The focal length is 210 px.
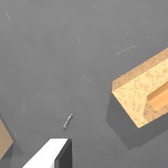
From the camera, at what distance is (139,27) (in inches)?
12.44

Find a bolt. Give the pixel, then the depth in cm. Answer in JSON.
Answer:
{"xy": [68, 120], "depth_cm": 39.6}

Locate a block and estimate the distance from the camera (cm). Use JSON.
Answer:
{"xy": [164, 95], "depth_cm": 28.3}

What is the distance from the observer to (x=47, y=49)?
0.36 metres

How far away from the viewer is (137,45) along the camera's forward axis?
32.7 centimetres

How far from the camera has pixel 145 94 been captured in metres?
0.31

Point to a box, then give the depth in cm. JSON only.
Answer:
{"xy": [155, 77], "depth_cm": 29.5}

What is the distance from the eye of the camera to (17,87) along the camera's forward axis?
1.288 ft

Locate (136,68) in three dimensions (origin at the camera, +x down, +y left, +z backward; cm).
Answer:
(-2.5, -8.6, -33.2)

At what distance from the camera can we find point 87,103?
38.3 centimetres

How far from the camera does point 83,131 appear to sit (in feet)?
1.34

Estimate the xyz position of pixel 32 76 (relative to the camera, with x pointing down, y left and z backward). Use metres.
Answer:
(-0.014, 0.085, -0.379)

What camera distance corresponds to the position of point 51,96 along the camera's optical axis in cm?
38.9
